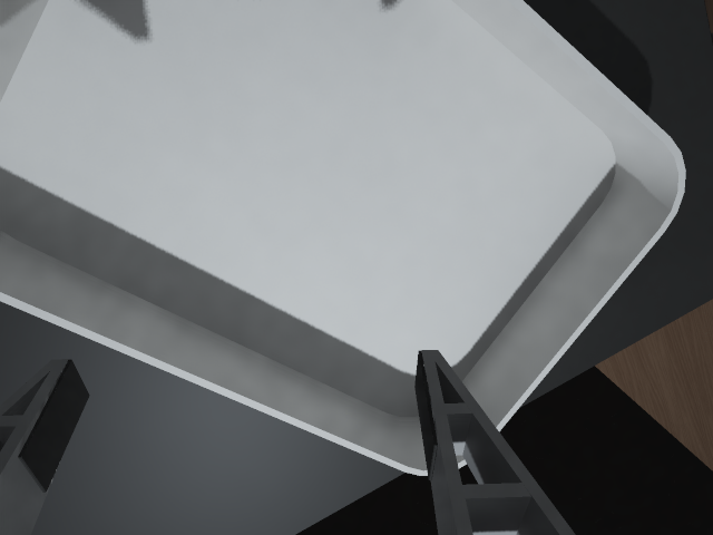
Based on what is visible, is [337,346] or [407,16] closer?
[407,16]

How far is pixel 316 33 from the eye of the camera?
213mm

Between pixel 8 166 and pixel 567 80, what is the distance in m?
0.231

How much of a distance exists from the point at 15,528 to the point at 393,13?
209 mm

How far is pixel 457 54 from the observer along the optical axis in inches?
8.92

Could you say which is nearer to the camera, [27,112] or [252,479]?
[27,112]

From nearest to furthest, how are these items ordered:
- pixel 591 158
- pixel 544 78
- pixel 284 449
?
pixel 544 78, pixel 591 158, pixel 284 449

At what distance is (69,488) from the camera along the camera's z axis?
27.4cm

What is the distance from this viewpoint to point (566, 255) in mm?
270

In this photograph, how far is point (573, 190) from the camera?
261 millimetres

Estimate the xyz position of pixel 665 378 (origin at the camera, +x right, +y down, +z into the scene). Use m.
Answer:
(0.827, 0.297, 1.403)

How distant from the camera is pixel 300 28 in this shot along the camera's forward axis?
21.1 cm

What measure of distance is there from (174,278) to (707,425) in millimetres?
1726

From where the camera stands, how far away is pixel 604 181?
26.3cm

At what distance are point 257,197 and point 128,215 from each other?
0.055m

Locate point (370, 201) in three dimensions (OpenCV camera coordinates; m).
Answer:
(0.006, -0.031, 0.244)

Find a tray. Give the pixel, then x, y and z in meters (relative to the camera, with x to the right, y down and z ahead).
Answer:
(322, 196), at (-0.015, -0.032, 0.239)

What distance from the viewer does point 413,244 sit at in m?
0.256
